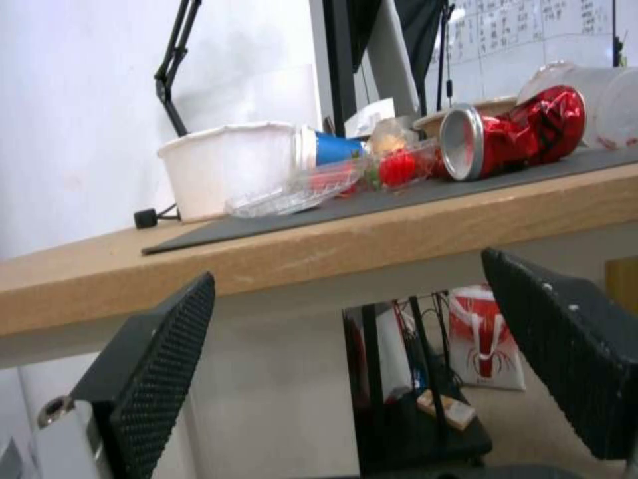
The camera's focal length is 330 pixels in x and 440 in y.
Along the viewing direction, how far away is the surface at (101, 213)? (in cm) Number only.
84.5
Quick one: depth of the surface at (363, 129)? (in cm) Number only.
75.2
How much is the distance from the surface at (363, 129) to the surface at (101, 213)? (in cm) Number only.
70.0
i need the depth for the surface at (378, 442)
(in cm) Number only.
106.6
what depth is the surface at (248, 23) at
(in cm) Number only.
78.8
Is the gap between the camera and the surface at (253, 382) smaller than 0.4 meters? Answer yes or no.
no
